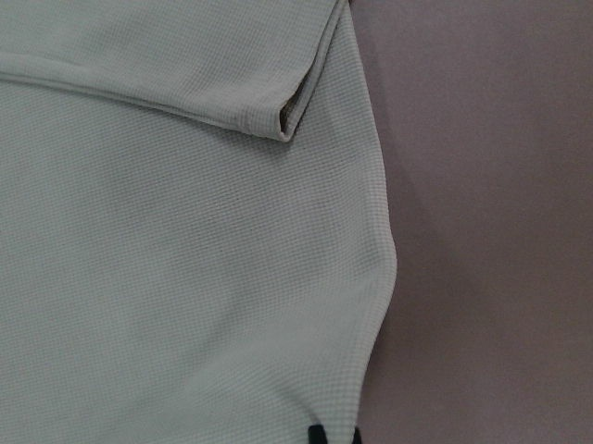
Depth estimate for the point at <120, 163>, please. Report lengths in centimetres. approximately 23.0 cm
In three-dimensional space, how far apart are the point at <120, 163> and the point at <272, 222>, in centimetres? approximately 8.9 cm
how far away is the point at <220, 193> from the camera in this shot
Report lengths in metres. approximately 0.220 m
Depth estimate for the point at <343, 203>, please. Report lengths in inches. approximately 8.2 in
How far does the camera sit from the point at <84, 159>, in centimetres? approximately 23.3 cm
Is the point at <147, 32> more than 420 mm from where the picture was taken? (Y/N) N
